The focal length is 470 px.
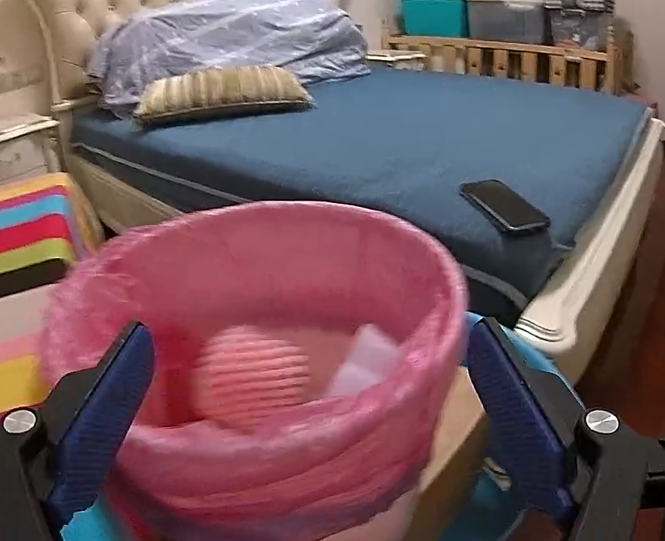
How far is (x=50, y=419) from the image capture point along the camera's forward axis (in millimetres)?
74

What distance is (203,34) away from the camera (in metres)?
1.621

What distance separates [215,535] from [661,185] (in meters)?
3.104

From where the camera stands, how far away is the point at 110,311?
0.268 metres

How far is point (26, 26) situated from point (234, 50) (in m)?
0.999

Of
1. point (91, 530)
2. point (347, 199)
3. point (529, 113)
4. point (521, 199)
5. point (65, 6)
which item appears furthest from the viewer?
point (65, 6)

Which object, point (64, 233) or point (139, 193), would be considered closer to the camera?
point (64, 233)

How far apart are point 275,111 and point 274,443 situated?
1.337 m

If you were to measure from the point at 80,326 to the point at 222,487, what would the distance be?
0.129 metres

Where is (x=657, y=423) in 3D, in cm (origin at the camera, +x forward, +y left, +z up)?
(96.8, -85.8, -43.8)

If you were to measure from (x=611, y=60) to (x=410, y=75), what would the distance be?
4.489 ft

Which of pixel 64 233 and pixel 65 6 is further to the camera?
pixel 65 6

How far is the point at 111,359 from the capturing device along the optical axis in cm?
9.3

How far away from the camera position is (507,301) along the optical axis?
619 mm

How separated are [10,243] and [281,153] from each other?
2.284 feet

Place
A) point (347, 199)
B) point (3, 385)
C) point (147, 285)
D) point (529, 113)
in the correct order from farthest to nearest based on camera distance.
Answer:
1. point (529, 113)
2. point (347, 199)
3. point (147, 285)
4. point (3, 385)

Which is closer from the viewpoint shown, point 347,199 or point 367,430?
point 367,430

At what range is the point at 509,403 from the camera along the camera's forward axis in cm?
9.2

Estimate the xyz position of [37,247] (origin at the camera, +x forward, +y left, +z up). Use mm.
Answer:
(350, 258, 13)

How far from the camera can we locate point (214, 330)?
35.9 centimetres

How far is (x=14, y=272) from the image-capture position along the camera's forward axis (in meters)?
0.311

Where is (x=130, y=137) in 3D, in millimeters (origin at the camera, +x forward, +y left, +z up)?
(1314, 631, 402)

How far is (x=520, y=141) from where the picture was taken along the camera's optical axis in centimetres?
98.7
